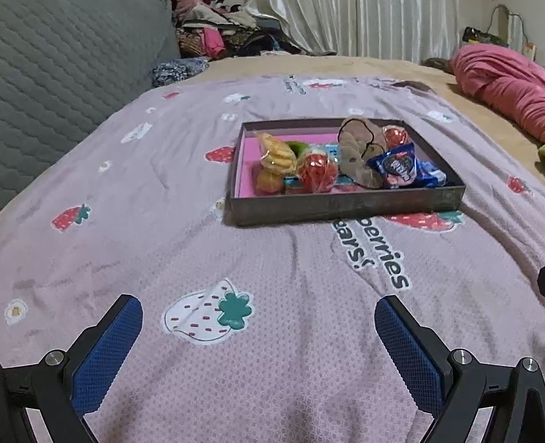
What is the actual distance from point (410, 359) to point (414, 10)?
3.206 meters

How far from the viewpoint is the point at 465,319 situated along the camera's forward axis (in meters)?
0.182

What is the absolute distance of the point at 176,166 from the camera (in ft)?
1.354

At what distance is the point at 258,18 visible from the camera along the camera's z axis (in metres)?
2.010

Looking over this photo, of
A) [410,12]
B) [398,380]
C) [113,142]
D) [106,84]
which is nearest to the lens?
[398,380]

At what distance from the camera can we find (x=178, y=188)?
364mm

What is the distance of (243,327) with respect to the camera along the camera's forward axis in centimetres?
20.4

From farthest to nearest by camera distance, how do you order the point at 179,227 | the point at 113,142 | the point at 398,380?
the point at 113,142 → the point at 179,227 → the point at 398,380

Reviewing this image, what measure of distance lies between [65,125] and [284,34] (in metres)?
2.238

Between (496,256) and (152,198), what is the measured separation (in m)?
0.428

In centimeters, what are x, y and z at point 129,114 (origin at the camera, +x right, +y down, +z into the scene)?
(-38.4, -28.9, 64.0)

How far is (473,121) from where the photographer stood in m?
0.569

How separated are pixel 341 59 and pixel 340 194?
4.381ft

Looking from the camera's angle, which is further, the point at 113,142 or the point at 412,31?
the point at 412,31

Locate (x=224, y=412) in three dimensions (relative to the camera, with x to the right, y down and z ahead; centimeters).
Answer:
(-3.0, 12.5, 15.0)

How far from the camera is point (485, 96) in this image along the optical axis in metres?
0.692

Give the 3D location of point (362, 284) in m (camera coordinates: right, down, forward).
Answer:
(0.080, 0.056, 0.233)

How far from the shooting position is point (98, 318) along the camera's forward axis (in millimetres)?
202

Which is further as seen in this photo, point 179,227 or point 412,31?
point 412,31

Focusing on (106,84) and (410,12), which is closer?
(106,84)

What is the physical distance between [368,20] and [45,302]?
2968mm

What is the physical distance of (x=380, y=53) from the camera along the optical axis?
2.271 m

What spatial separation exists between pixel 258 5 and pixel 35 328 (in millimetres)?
2769
